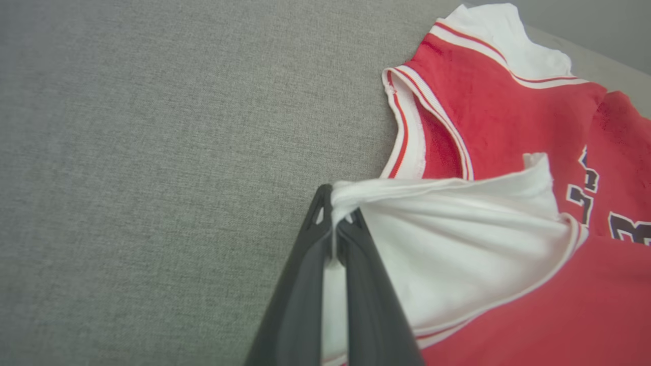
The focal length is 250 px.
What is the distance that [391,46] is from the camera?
20.6 cm

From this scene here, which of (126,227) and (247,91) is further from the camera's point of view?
(247,91)

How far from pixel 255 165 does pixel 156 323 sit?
90 millimetres

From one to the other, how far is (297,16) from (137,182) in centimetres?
16.9

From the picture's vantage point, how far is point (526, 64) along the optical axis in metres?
0.233

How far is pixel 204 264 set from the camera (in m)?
0.122

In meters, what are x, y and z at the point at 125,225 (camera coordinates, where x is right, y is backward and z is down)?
(-0.101, -0.122, 0.026)

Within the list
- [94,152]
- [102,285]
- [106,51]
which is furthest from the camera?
[106,51]

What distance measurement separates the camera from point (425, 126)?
171 millimetres

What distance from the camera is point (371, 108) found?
0.176m

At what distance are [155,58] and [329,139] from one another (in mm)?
128

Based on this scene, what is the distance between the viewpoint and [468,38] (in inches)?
8.10

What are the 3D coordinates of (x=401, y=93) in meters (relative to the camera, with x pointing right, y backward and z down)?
(0.056, -0.182, -0.060)

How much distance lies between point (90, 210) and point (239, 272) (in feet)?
0.270

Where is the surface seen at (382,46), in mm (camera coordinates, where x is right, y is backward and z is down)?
(48, -204, -106)

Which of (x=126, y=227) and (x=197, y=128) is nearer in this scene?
(x=126, y=227)

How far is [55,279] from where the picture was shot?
10.8cm

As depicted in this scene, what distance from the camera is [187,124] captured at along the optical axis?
0.481 feet

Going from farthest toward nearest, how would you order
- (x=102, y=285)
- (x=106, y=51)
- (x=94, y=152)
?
1. (x=106, y=51)
2. (x=94, y=152)
3. (x=102, y=285)

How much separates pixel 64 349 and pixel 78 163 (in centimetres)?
9.0

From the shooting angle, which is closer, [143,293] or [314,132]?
[143,293]

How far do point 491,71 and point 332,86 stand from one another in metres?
0.134

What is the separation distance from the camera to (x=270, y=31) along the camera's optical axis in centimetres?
18.7
